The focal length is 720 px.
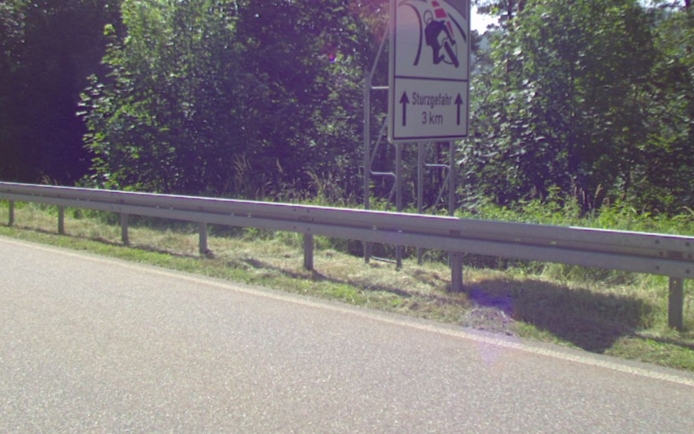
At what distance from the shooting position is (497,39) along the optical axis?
48255 mm

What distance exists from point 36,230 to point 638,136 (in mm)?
12128

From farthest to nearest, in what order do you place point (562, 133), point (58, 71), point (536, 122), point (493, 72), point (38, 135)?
point (493, 72) → point (38, 135) → point (58, 71) → point (562, 133) → point (536, 122)

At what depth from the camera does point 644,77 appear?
45.5 ft

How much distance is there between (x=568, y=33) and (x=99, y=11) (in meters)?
17.3

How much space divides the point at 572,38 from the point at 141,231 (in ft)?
28.1

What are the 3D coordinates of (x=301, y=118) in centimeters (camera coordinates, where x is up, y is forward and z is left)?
(259, 1916, 121)

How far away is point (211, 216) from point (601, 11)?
9.03 m

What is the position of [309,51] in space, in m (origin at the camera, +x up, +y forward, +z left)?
(4.97, 21.79, 1.15)

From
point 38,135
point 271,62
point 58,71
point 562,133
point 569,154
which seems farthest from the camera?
point 38,135

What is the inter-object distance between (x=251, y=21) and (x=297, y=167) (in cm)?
469

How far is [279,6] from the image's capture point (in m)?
18.5

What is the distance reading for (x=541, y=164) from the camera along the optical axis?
1338cm

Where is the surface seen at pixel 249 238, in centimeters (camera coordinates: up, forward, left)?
(-31, 1106, 147)

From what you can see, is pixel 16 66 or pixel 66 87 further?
pixel 16 66

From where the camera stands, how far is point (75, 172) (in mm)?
28158

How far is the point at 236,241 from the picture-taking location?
37.0 feet

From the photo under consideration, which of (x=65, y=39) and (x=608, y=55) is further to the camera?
(x=65, y=39)

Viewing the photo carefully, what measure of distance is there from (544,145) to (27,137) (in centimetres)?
1856

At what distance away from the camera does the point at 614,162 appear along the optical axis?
44.7 feet

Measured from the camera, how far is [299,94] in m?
21.6

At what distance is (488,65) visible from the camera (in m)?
48.8

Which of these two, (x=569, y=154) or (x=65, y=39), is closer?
(x=569, y=154)
